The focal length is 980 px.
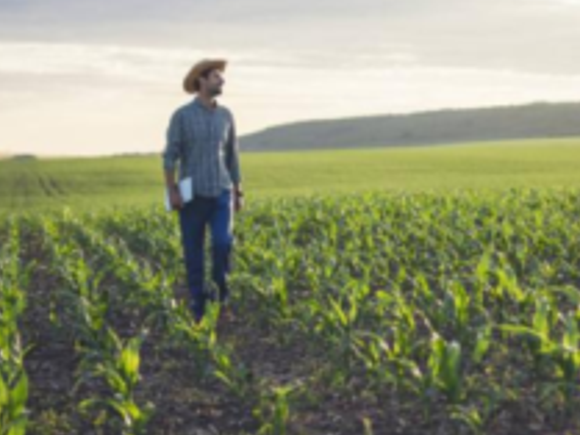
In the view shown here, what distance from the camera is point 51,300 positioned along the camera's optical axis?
15591 mm

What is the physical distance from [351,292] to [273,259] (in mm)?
4691

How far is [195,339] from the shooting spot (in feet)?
33.0

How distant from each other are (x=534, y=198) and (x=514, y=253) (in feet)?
40.8

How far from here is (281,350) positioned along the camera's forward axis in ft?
36.8

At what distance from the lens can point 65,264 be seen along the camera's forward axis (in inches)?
633

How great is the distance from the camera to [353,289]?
432 inches

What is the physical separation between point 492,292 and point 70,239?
47.3 feet

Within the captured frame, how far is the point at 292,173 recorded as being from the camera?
2607 inches

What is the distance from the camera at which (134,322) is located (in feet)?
43.8

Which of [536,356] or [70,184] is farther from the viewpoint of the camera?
[70,184]

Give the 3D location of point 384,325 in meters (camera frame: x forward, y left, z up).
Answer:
(10.85, -1.06, -1.19)

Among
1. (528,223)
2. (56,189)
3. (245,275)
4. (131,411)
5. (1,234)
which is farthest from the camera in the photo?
(56,189)

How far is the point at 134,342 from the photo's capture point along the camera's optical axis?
7714mm

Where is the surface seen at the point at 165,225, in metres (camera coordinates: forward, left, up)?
(25.27, 3.11, -0.19)

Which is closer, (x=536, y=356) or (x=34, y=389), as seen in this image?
(x=536, y=356)

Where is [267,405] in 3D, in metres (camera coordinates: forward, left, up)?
(8.51, 0.17, -1.60)

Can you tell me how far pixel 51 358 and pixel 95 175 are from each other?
61.4 metres

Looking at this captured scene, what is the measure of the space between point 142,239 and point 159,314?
36.4 feet

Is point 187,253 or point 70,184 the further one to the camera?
point 70,184

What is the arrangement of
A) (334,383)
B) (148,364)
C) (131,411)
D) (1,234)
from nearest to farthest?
(131,411) < (334,383) < (148,364) < (1,234)

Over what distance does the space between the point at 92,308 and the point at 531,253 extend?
315 inches

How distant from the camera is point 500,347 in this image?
9.77 m
